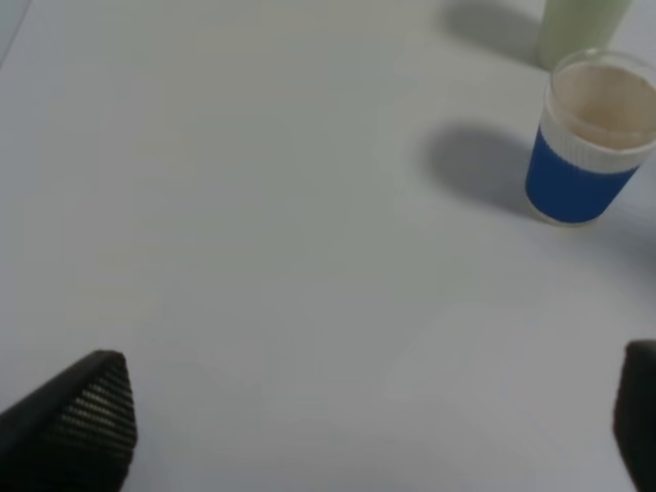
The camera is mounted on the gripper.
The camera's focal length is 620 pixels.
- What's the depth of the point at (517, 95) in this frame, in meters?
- 0.481 meters.
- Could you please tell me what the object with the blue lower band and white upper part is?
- A cup.
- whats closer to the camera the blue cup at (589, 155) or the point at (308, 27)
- The blue cup at (589, 155).
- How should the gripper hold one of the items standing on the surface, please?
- Gently around its sides, keeping it upright.
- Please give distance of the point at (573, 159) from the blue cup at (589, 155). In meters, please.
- 0.011 meters.
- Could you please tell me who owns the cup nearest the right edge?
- Sorry, the photo can't show that.
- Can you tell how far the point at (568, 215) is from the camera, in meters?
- 0.401 meters.
